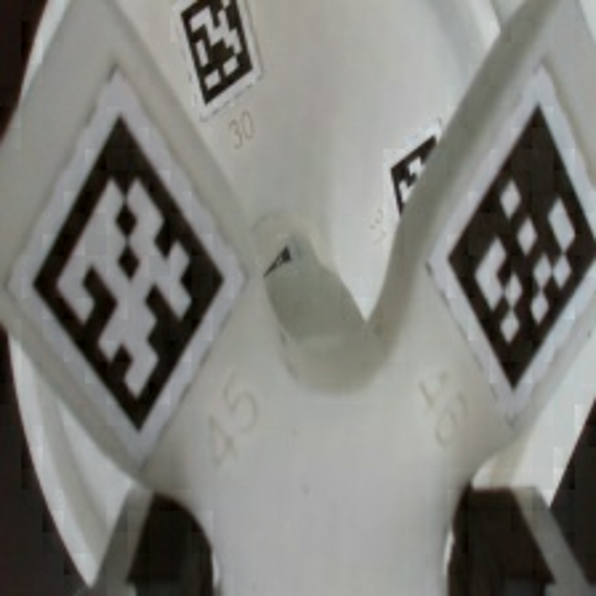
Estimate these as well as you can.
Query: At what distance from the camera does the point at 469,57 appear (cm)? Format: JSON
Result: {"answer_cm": 17.0}
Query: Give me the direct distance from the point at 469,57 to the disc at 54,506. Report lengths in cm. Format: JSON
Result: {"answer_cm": 19.7}
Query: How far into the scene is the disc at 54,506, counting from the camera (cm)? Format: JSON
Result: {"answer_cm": 17.1}
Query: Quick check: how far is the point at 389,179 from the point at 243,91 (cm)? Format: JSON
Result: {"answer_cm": 6.5}
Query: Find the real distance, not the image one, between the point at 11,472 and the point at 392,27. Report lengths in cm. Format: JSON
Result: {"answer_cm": 19.1}
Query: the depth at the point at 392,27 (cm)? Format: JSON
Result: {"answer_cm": 17.2}
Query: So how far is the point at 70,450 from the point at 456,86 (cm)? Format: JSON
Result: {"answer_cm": 18.3}
